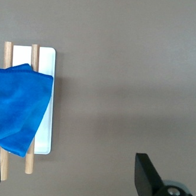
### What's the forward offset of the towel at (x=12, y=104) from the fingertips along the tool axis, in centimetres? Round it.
19 centimetres

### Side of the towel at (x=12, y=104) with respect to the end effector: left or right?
Left

